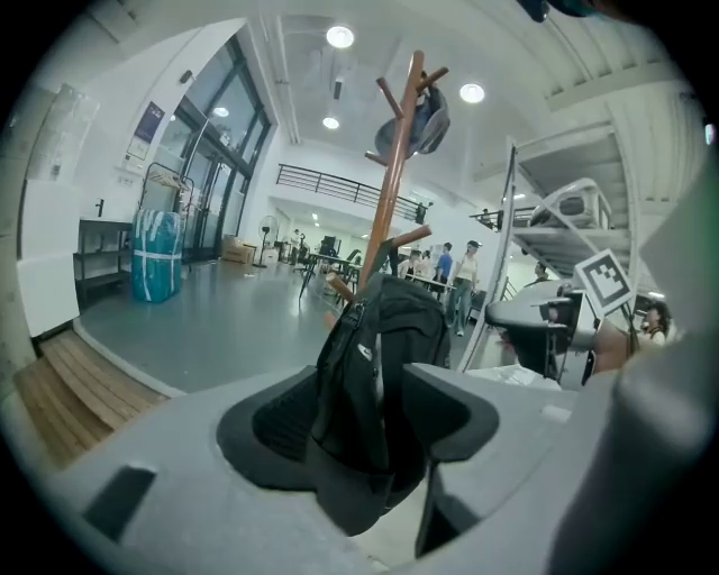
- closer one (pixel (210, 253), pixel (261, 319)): pixel (261, 319)
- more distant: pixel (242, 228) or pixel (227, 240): pixel (242, 228)
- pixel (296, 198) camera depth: 541 centimeters
